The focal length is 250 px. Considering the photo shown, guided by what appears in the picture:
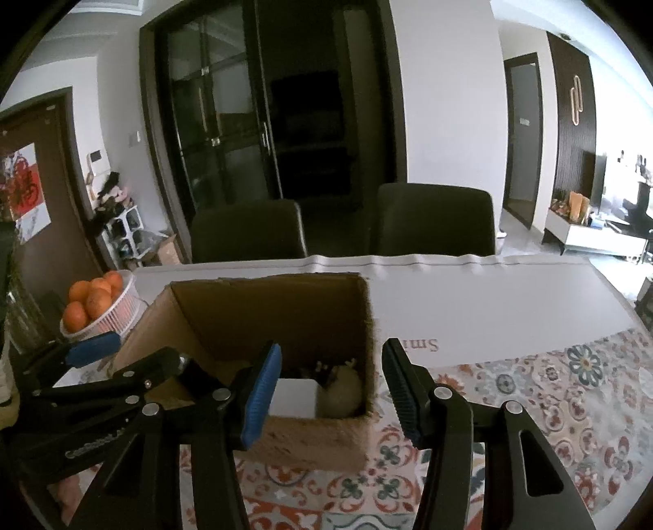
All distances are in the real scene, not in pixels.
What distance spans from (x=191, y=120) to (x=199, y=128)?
93mm

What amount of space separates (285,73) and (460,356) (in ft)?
5.09

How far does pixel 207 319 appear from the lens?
287mm

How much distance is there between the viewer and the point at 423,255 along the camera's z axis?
53.2 centimetres

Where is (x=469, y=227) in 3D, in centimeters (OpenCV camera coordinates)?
(39.9, -15.4, 63.3)

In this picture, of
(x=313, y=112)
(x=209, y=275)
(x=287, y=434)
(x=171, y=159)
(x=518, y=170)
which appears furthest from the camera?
(x=518, y=170)

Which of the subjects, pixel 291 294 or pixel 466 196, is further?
pixel 466 196

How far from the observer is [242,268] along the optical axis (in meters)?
0.58

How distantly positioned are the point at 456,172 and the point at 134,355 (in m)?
1.44

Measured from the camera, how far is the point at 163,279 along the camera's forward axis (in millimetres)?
587

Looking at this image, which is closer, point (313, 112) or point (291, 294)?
point (291, 294)

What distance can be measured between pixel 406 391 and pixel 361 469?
0.20 metres

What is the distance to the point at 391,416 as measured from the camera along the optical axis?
257 mm

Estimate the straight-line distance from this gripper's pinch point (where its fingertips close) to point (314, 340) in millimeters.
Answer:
164

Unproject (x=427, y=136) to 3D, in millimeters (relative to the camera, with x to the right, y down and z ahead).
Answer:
(486, -726, 1051)

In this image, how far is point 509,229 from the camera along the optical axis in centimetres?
223.1

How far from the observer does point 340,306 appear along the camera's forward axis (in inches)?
10.19

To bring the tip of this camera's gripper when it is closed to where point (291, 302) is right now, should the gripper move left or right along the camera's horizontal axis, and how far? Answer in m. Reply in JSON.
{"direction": "left", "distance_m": 0.042}

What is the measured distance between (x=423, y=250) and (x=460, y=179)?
796mm

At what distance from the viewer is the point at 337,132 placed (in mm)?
1289

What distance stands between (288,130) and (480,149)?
3.572ft

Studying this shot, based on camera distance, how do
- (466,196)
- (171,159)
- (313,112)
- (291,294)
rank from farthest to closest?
(171,159), (313,112), (466,196), (291,294)

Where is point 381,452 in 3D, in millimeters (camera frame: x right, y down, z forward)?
(55, 185, 222)

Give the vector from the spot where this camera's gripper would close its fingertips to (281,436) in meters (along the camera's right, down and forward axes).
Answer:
(-0.034, 0.066, 0.012)

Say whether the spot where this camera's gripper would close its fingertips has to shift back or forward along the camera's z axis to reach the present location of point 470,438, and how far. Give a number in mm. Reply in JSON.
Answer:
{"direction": "back", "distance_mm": 83}

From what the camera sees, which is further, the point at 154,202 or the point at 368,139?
the point at 154,202

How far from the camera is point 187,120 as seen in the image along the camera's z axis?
1184 mm
